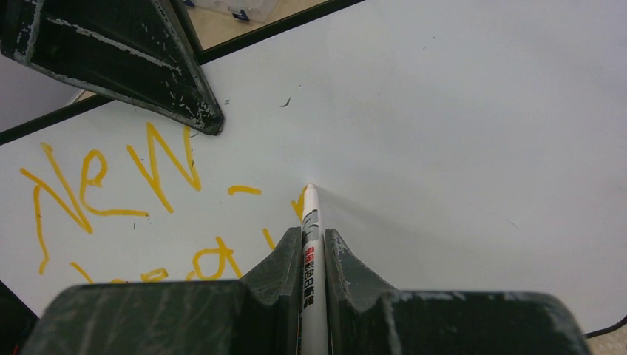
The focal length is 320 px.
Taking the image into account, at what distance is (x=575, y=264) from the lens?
0.22 meters

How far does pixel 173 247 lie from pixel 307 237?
4.32 inches

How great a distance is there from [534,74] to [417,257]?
0.12 m

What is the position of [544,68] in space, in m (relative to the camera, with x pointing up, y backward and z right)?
(0.057, -0.160, 0.113)

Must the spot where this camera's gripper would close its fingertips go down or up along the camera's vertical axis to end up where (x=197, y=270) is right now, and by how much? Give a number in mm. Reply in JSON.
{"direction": "down", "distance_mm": 29}

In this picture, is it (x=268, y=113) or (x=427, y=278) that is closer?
(x=268, y=113)

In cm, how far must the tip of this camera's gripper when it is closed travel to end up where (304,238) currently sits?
2.5

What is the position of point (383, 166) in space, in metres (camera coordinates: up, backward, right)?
(0.009, -0.177, 0.035)

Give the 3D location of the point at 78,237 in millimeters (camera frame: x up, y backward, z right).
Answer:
(-32, -186, -141)

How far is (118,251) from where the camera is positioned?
0.627 feet

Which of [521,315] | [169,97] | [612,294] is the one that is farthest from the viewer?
[612,294]

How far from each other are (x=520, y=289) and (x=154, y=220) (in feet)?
0.80

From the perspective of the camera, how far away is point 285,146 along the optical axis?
16.9 centimetres

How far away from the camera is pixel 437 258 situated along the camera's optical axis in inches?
8.17

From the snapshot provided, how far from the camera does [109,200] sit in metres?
0.18

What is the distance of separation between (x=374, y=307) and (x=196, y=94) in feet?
0.47

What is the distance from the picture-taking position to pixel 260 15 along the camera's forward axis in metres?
0.48

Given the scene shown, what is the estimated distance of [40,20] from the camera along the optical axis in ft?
0.39

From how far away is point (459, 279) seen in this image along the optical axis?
0.709ft

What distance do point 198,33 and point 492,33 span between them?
0.48 metres

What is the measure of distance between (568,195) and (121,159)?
257 millimetres

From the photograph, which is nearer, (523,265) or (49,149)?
(49,149)

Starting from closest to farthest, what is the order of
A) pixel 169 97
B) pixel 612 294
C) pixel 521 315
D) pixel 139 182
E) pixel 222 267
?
pixel 521 315
pixel 169 97
pixel 139 182
pixel 222 267
pixel 612 294

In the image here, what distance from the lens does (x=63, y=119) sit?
15.6 cm

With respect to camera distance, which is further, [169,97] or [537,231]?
[537,231]

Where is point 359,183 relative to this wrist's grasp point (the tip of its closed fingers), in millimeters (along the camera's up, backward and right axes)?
(25, -33, 24)

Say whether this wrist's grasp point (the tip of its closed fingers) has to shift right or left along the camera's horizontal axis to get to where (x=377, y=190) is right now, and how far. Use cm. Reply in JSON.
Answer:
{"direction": "right", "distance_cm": 3.5}
